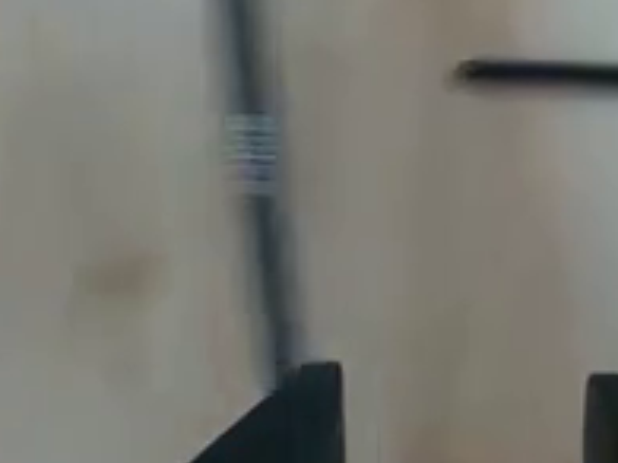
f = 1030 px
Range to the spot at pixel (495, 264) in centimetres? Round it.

22 centimetres or so.

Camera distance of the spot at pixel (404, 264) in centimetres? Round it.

Its depth is about 21 centimetres.

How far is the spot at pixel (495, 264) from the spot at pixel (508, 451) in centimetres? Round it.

I'd say 4 centimetres.

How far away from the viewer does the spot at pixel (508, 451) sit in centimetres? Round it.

Estimated at 20 centimetres.

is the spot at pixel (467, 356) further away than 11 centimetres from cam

Yep

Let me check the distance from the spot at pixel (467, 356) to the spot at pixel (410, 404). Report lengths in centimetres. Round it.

I get 2 centimetres.

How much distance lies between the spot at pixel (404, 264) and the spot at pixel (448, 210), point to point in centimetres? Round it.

2 centimetres or so.

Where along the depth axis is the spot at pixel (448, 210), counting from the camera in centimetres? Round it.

I'd say 22 centimetres.

